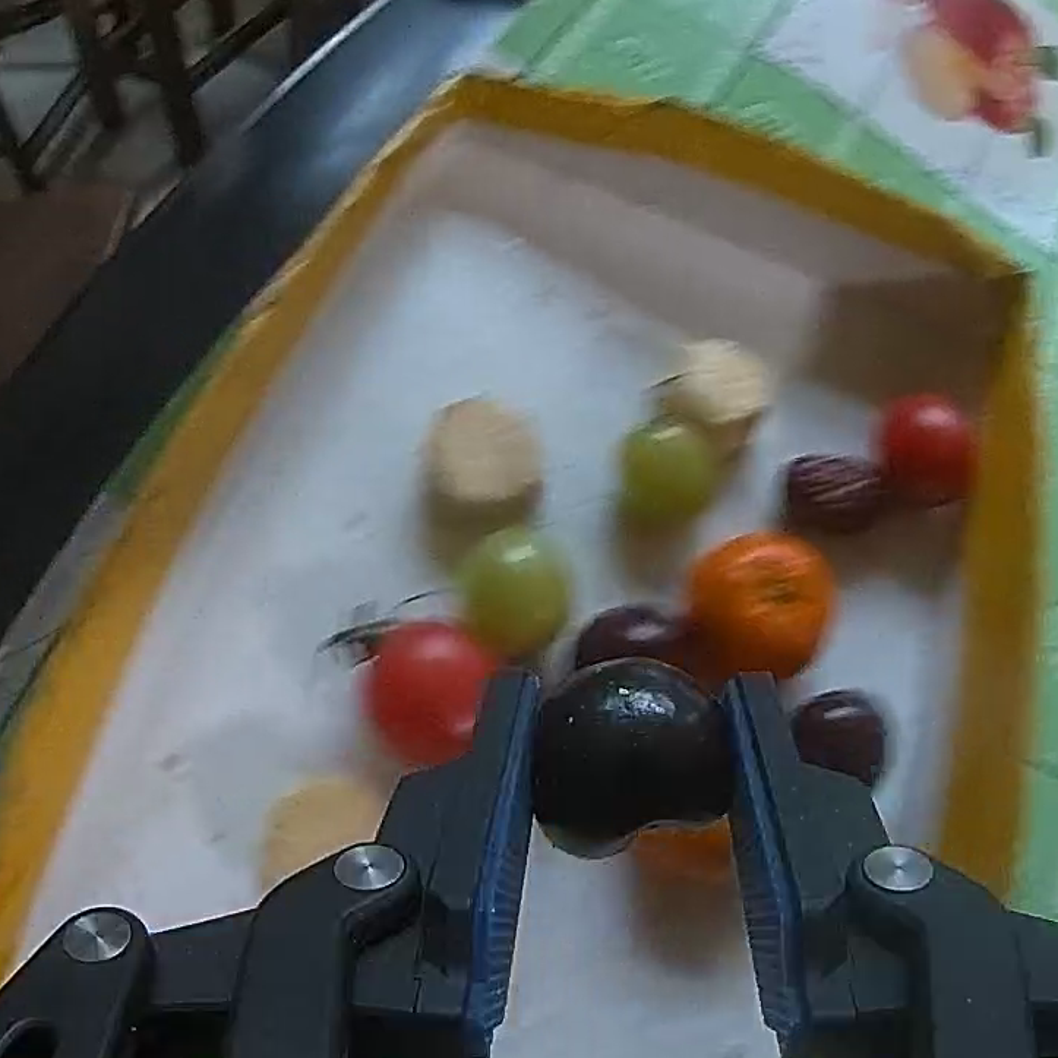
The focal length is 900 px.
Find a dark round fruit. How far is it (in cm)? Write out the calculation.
Location: (632, 749)
Opposite edges: (596, 665), (646, 826)
Apparent size = sqrt((646 - 596)**2 + (826 - 665)**2) = 169 px
Real size ~ 2.2 cm
Distance from the camera = focal length * real size / apparent size = 900 * 2.2 / 169 = 11.7 cm
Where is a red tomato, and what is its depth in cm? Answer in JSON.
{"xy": [429, 670], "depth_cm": 17.9}
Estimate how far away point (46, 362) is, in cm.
22.7
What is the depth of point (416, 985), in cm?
6.9
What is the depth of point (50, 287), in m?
0.561
